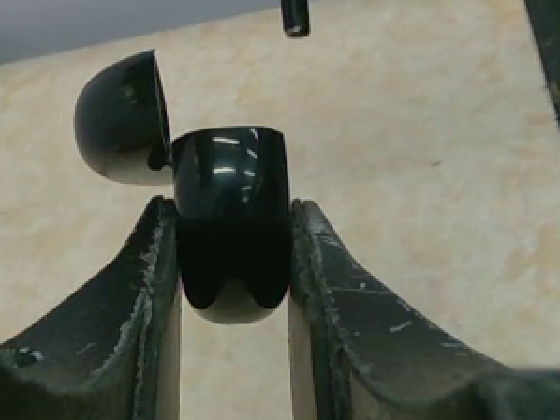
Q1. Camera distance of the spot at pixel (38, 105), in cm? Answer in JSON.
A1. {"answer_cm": 75.8}

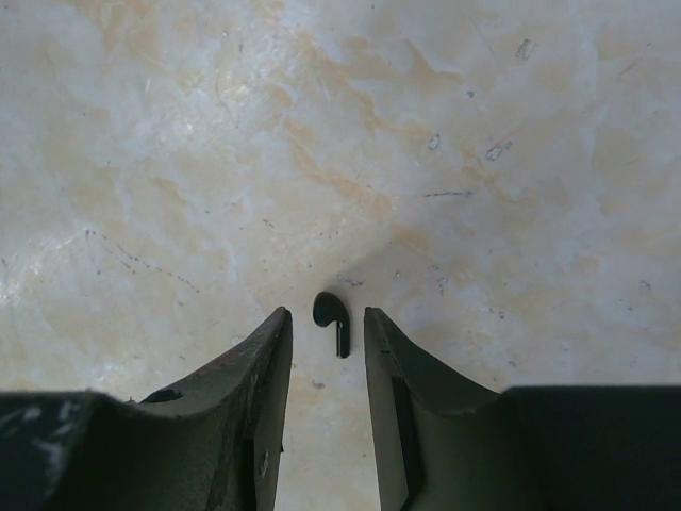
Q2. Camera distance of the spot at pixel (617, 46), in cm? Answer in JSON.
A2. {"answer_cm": 15.1}

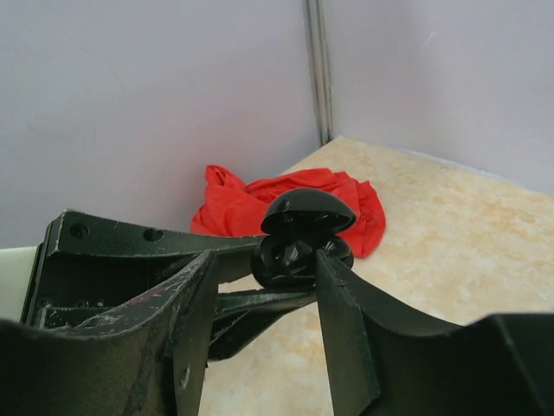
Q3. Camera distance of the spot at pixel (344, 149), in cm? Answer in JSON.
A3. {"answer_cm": 83.9}

